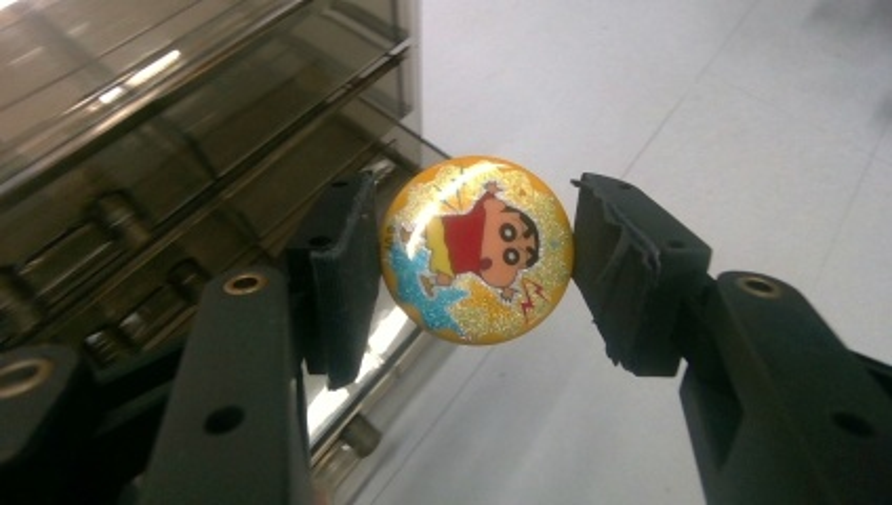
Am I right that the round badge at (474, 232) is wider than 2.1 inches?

nope

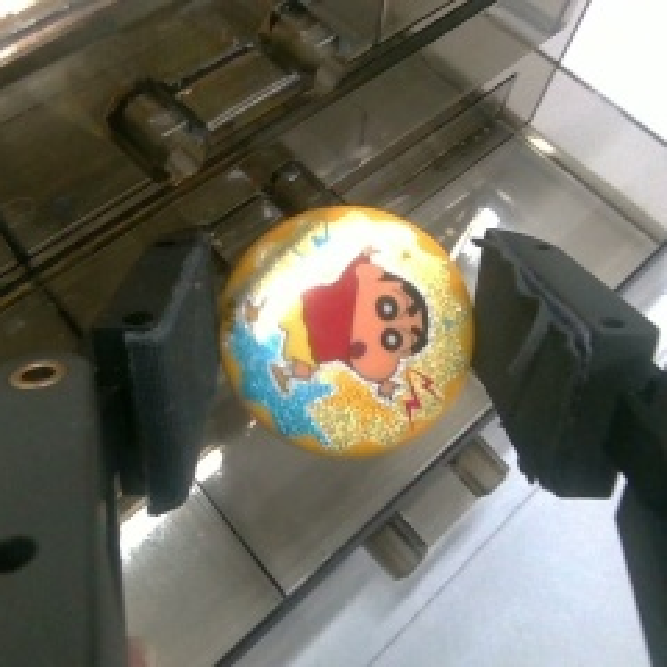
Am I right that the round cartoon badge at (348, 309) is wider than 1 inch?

yep

